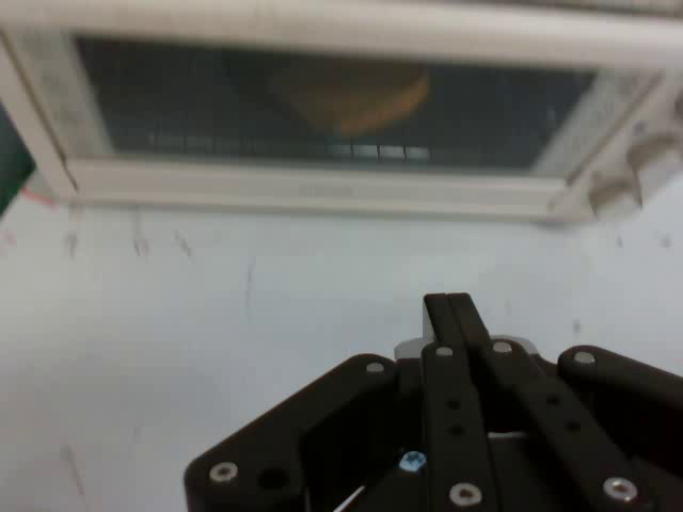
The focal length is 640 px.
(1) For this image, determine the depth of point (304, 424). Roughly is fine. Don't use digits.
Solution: Twelve centimetres
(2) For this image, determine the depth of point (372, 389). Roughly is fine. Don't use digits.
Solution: Thirteen centimetres
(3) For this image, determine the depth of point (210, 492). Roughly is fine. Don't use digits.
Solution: Ten centimetres
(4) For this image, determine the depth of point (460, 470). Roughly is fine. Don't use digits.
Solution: Ten centimetres
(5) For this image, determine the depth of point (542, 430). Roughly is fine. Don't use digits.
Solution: Eleven centimetres
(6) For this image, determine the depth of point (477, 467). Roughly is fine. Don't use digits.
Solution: Ten centimetres
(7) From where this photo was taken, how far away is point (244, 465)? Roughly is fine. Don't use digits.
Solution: Eleven centimetres
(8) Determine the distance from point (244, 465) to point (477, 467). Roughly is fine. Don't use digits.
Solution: Four centimetres
